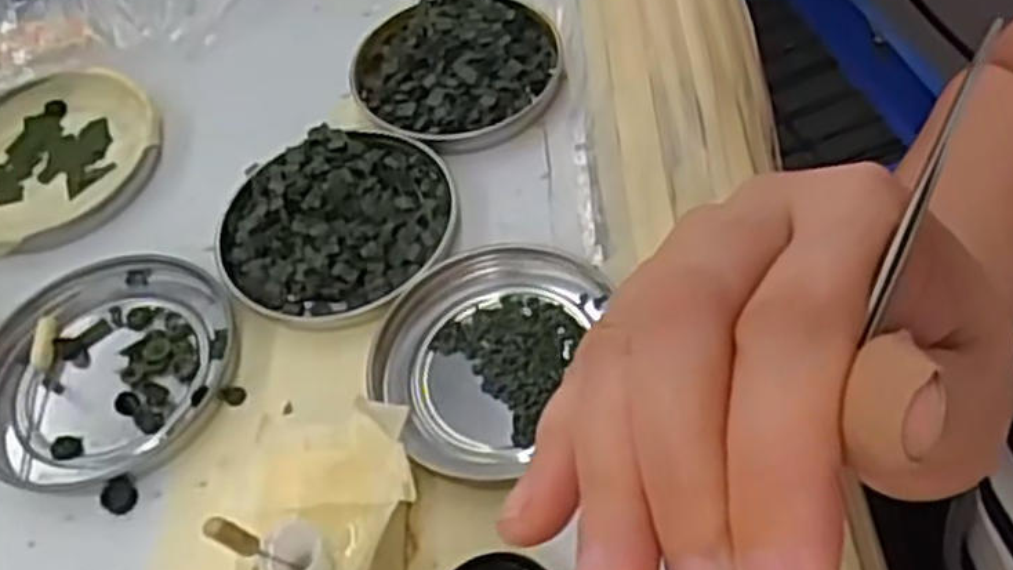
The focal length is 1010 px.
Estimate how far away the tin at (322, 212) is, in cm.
34.0
